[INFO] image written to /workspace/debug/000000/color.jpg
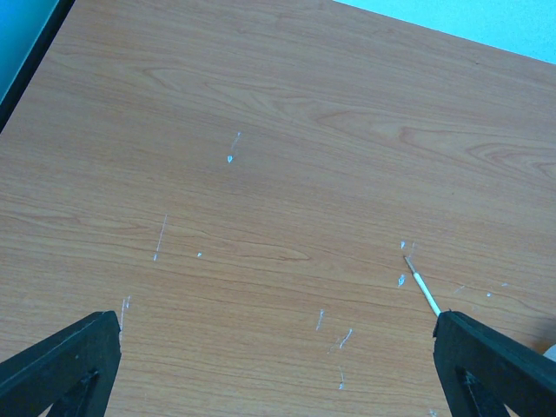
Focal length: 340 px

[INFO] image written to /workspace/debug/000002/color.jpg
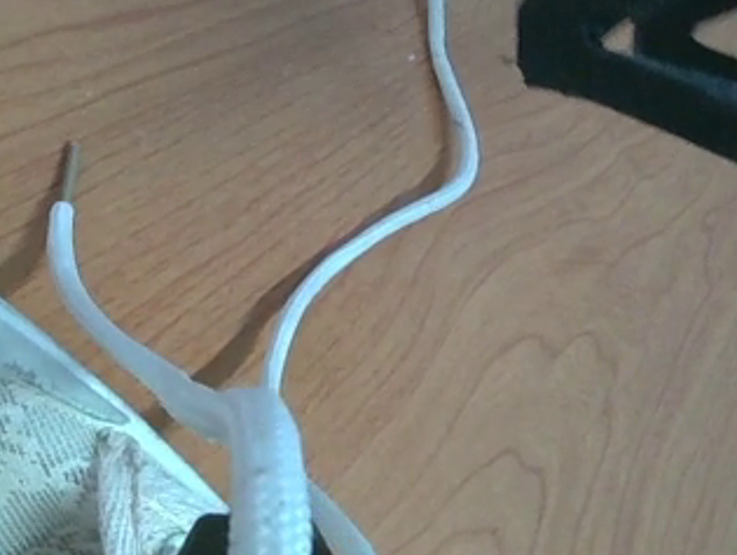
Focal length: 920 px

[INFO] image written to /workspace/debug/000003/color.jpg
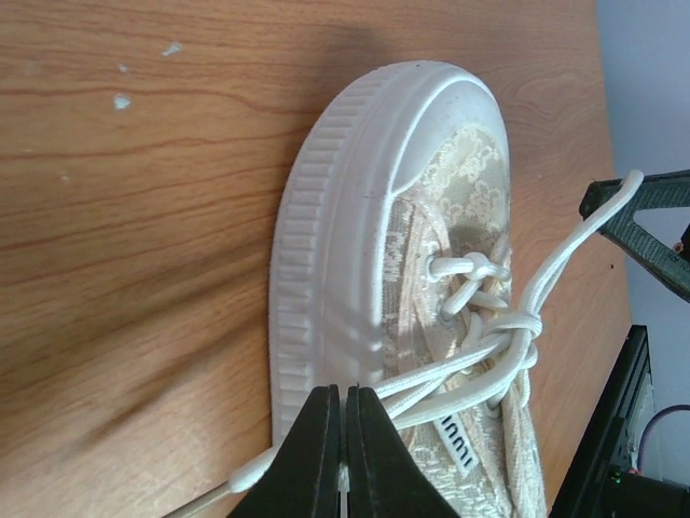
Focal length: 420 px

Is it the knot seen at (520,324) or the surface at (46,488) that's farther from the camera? The knot seen at (520,324).
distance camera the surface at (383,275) 0.12 metres.
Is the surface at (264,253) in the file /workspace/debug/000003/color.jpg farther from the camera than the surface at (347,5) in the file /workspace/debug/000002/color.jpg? No.
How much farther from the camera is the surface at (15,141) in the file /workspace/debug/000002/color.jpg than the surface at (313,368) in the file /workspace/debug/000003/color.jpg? 0.07 metres.
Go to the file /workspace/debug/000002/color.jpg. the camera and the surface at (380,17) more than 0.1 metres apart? Yes.
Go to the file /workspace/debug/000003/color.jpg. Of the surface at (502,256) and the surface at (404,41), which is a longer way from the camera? The surface at (404,41).
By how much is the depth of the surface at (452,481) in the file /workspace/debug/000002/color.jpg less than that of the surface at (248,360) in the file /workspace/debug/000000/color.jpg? 0.04 metres.
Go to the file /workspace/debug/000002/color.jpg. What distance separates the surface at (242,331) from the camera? 0.23 metres.
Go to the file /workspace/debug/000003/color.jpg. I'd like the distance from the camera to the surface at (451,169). 0.16 metres.
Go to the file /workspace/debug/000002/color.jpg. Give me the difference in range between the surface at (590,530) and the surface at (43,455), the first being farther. 0.14 metres.
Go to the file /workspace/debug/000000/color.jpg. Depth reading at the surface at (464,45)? 0.49 metres.
